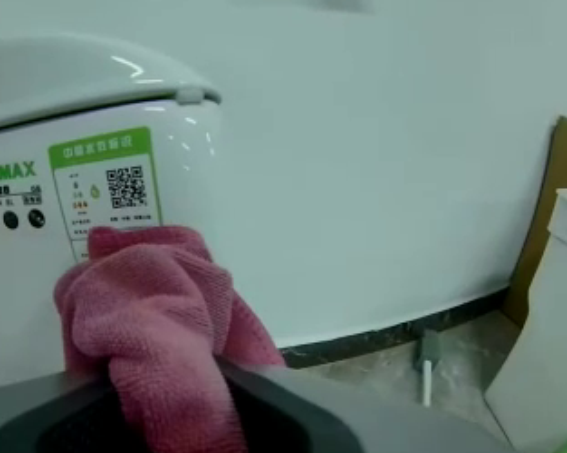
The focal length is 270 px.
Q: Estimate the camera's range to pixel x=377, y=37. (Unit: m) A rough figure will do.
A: 0.42
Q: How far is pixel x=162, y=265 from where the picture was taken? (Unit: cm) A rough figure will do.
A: 9
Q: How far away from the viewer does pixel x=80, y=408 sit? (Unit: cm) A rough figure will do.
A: 5
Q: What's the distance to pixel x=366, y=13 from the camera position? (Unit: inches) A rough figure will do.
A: 16
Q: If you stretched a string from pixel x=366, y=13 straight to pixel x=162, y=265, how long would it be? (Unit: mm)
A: 501
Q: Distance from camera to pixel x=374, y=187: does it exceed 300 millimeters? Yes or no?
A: yes
